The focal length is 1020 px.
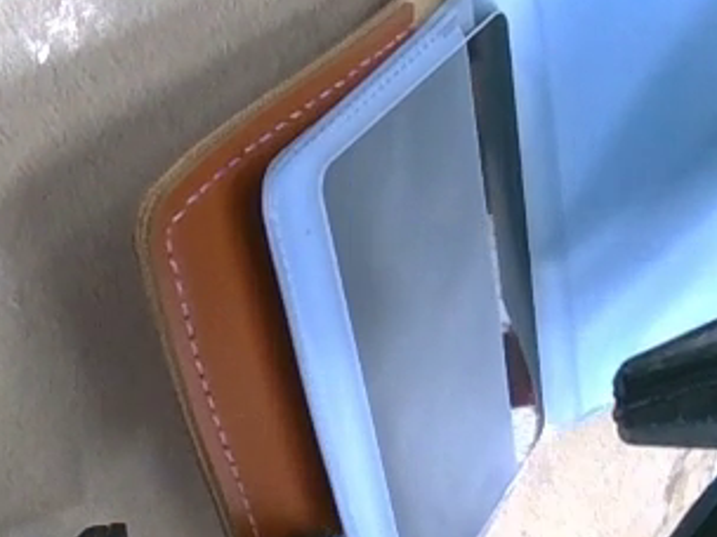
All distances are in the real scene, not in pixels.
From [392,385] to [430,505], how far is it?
0.028 meters

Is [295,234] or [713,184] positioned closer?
[295,234]

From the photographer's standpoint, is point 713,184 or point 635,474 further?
point 635,474

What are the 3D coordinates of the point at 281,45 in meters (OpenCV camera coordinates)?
(-0.012, -0.032, 0.153)

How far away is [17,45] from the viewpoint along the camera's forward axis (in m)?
0.128

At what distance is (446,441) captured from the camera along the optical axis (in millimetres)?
165

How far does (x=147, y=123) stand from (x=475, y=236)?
0.176 ft

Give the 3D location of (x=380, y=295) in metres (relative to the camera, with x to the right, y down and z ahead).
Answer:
(0.003, 0.004, 0.141)

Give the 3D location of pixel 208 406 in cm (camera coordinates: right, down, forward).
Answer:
(-1.8, 1.7, 12.2)

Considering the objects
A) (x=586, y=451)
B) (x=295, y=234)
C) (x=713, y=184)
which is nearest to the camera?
(x=295, y=234)

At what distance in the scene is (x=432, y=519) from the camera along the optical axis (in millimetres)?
165

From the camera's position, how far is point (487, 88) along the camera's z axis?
0.527 ft

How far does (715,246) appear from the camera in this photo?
0.206 metres

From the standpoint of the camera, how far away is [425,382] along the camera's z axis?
0.512ft

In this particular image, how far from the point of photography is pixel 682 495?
0.274 meters

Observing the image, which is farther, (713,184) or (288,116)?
(713,184)

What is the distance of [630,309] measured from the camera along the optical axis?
0.199 meters

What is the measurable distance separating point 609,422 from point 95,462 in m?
0.131

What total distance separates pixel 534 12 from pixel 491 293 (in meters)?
0.044

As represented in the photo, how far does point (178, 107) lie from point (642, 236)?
0.306 ft

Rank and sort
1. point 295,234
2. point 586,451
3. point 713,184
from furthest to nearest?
point 586,451
point 713,184
point 295,234

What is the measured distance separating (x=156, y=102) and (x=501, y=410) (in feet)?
0.268

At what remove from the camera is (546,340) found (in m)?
0.189
